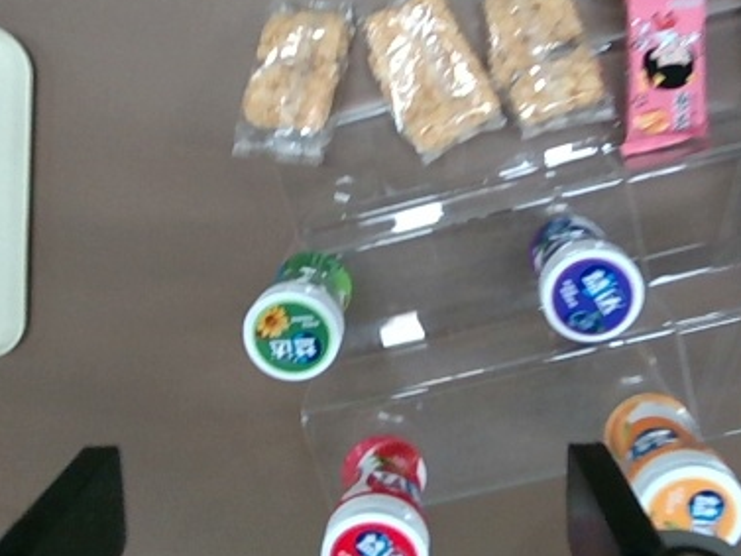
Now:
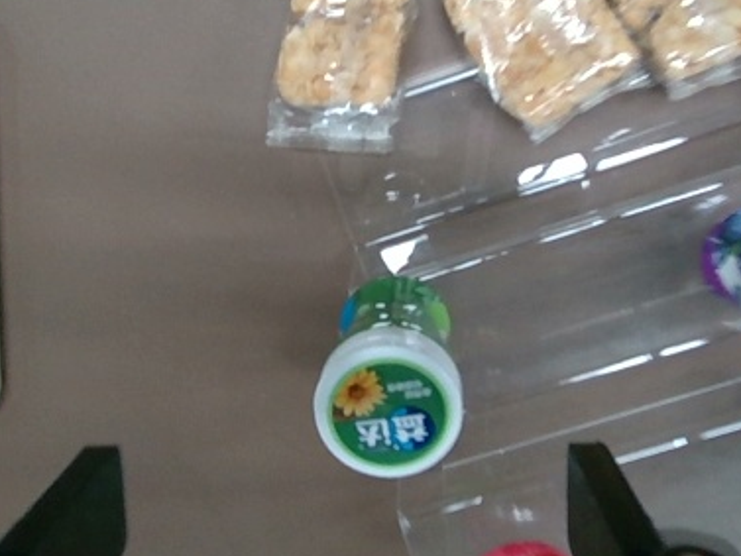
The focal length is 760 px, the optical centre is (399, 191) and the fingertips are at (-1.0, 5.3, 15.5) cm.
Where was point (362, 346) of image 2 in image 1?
[276, 291]
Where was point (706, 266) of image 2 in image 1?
[530, 257]
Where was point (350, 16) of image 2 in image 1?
[298, 65]
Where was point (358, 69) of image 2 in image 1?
[301, 103]
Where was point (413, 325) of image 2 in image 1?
[321, 284]
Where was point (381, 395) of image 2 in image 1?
[286, 324]
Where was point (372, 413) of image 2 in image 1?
[281, 336]
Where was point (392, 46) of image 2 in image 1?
[326, 88]
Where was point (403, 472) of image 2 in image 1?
[300, 377]
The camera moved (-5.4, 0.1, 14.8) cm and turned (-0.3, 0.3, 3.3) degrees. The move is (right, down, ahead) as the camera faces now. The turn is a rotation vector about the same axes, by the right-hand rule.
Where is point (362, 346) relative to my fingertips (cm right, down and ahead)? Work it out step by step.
Same point in image 1: (276, 291)
Lens distortion: small
Corrected for the turn = (276, 291) rotated by (0.3, -0.3, -3.3) degrees = (278, 294)
Parallax in x = 278 - 362 = -84 px
Pixels from centre = 278 - 399 = -121 px
Depth = (focal length * move right - pixels from centre * move ahead) / parallax = (760 * (-5.4) - (-121) * 14.8) / (-84) = (-4104 - (-1790.8)) / (-84) = -2313.2 / (-84) = 27.5 cm
Right of the camera = (x - centre x) * depth / focal length = (362 - 399) * 27.5 / 760 = -1.3 cm
Down from the camera = (y - centre y) * depth / focal length = (346 - 191) * 27.5 / 760 = 5.6 cm
Offset = (right, down, depth) - fingertips = (-1.3, 5.6, 27.5) - (-1.0, 5.3, 15.5) = (-0.3, 0.3, 12.0) cm
Is that point where the fingertips would close? no
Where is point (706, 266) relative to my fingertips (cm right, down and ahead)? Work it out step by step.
Same point in image 1: (530, 257)
Lens distortion: small
Corrected for the turn = (530, 257) rotated by (0.3, -0.3, -3.3) degrees = (529, 245)
Parallax in x = 529 - 706 = -177 px
Pixels from centre = 529 - 399 = 130 px
Depth = (focal length * move right - pixels from centre * move ahead) / parallax = (760 * (-5.4) - 130 * 14.8) / (-177) = (-4104 - 1924) / (-177) = -6028 / (-177) = 34.1 cm
Right of the camera = (x - centre x) * depth / focal length = (706 - 399) * 34.1 / 760 = 13.8 cm
Down from the camera = (y - centre y) * depth / focal length = (266 - 191) * 34.1 / 760 = 3.4 cm
Offset = (right, down, depth) - fingertips = (13.8, 3.4, 34.1) - (-1.0, 5.3, 15.5) = (14.8, -1.9, 18.6) cm
Is that point where the fingertips would close? no
